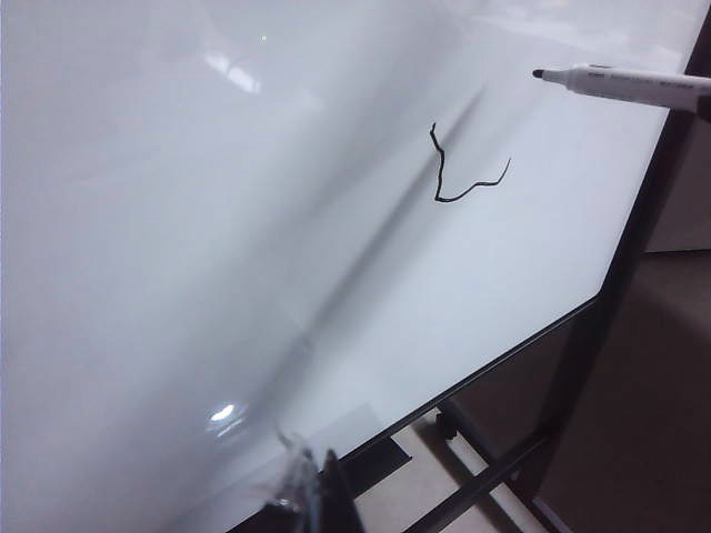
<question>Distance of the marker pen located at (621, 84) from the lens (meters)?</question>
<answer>About 0.243m</answer>
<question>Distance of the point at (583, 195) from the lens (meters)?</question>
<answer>About 0.458m</answer>
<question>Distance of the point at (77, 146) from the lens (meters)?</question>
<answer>About 0.193m</answer>
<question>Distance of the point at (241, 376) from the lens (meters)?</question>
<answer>About 0.324m</answer>
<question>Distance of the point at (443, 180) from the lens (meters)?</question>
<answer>About 0.333m</answer>
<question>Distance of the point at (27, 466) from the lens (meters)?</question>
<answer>About 0.263m</answer>
